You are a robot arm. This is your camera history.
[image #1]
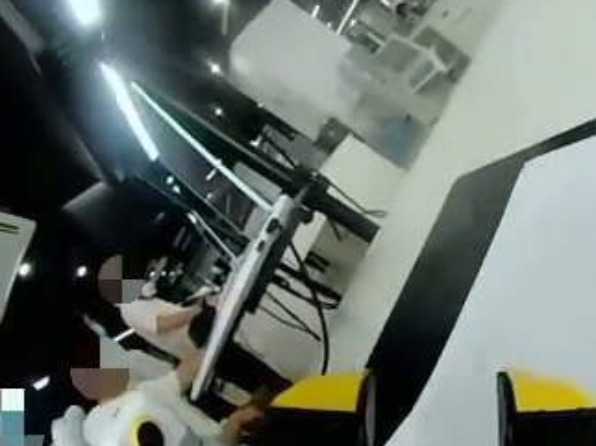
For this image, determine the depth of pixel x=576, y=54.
26.8 centimeters
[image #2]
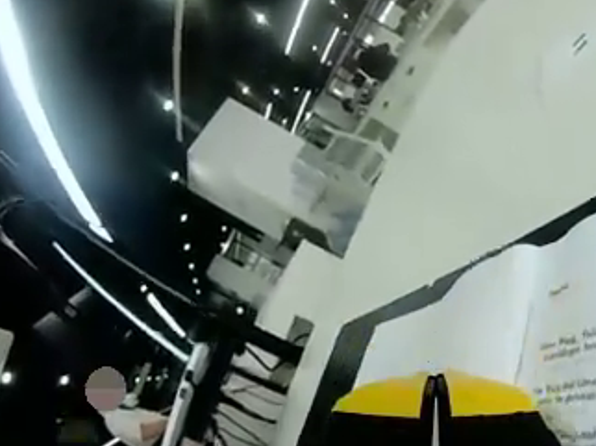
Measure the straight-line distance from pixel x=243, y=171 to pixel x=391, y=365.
439.2 centimeters
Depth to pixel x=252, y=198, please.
447.8 centimeters
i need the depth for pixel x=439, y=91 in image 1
295.0 centimeters
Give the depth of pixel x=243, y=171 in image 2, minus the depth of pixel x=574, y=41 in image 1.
420.9 centimeters
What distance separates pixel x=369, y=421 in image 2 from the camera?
8.0 centimeters
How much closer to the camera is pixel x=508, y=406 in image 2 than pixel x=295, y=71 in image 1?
412.1 centimeters
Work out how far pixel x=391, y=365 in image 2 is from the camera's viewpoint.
20.5 centimeters
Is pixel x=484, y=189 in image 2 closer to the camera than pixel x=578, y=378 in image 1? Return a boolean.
False
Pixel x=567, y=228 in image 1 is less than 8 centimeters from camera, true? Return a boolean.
False
